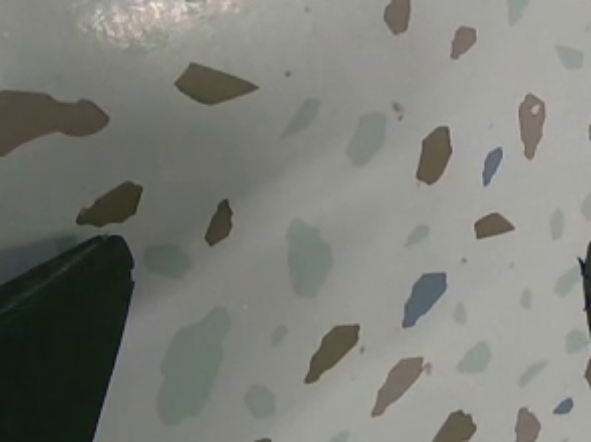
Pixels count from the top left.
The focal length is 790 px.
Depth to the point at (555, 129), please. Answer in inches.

I'd estimate 9.1 in.

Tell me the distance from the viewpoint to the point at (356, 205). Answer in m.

That's 0.196 m.

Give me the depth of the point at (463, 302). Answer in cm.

About 23.4 cm.

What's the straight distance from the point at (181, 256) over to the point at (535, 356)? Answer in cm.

Approximately 14.7 cm.

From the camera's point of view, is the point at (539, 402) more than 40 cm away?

No.

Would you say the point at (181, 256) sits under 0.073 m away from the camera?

No.

